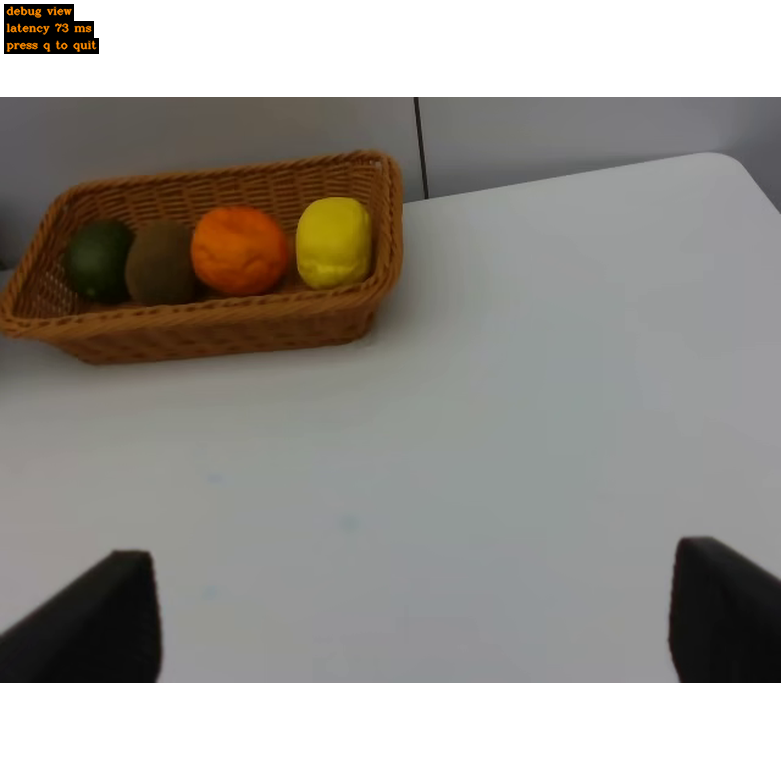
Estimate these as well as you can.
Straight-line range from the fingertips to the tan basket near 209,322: 41 centimetres.
